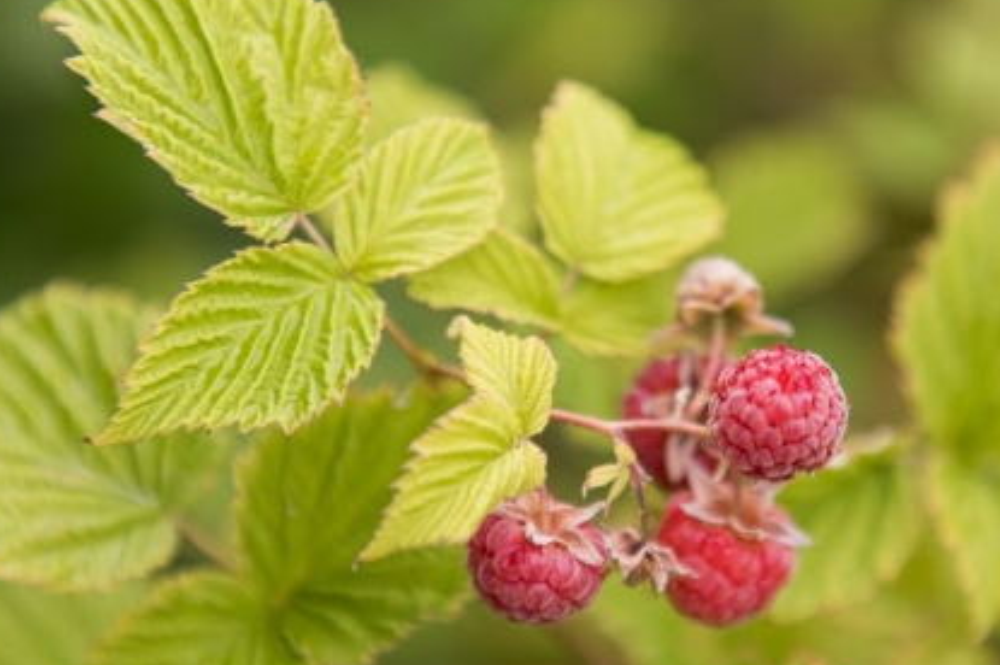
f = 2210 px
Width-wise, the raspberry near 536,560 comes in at 1.5 cm.
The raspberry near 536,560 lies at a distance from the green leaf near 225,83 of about 6.5 cm.
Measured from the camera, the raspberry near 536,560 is 23.5 cm away.
